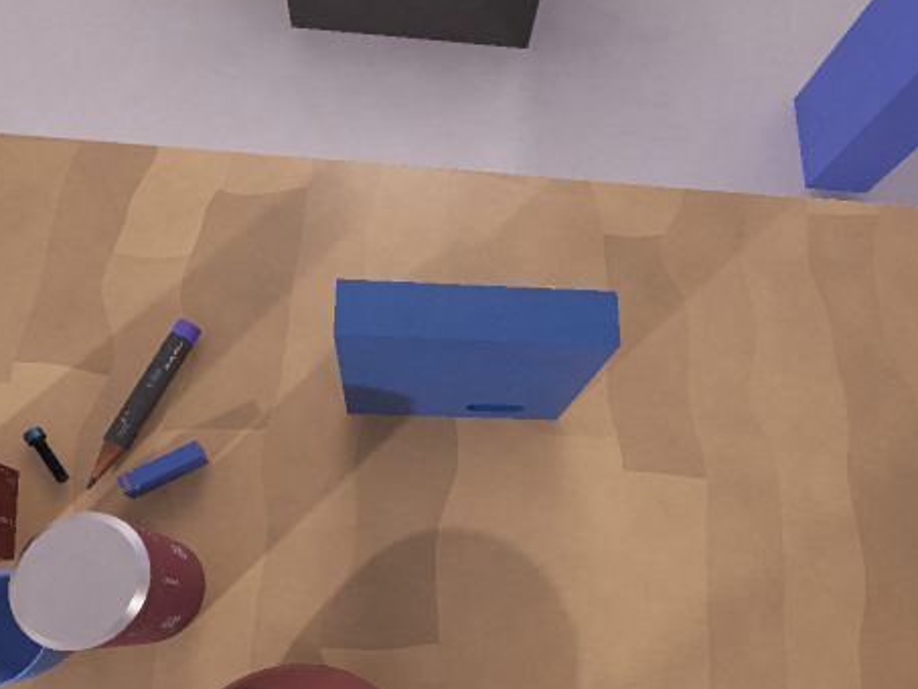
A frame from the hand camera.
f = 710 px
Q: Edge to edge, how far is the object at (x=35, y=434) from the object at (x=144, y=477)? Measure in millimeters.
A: 36
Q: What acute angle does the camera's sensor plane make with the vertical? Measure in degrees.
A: 67
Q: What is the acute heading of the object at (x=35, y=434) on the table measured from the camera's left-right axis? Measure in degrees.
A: 51
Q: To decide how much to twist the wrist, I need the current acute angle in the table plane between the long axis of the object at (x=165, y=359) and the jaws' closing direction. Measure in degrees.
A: 64
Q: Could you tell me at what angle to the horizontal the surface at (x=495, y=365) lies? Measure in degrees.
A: 90
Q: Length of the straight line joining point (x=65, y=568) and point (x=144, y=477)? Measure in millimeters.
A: 119
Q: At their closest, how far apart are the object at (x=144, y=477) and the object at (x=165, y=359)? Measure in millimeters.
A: 13
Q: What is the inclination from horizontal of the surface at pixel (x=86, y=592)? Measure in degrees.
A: 0
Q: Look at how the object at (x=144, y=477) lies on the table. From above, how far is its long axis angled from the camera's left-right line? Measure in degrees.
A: 29
